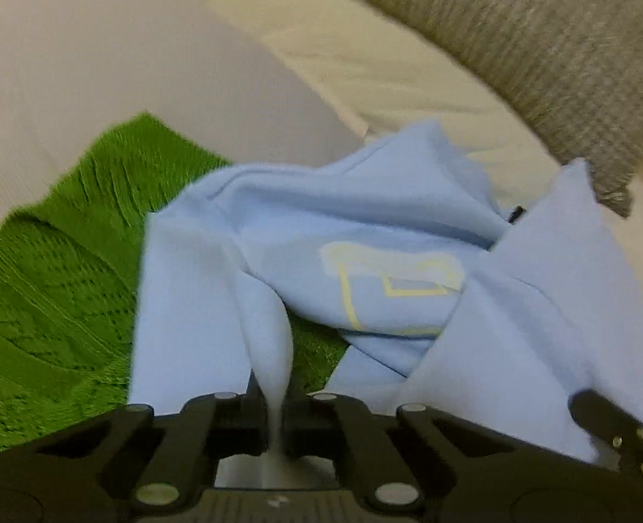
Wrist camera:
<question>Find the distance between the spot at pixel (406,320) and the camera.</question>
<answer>8.5 inches.</answer>
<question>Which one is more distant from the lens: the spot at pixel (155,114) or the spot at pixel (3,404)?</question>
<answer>The spot at pixel (155,114).</answer>
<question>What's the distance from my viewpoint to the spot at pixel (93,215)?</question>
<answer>9.6 inches.</answer>
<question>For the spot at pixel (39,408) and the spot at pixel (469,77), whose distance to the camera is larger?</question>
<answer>The spot at pixel (469,77).</answer>
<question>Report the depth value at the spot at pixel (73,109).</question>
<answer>10.6 inches.</answer>
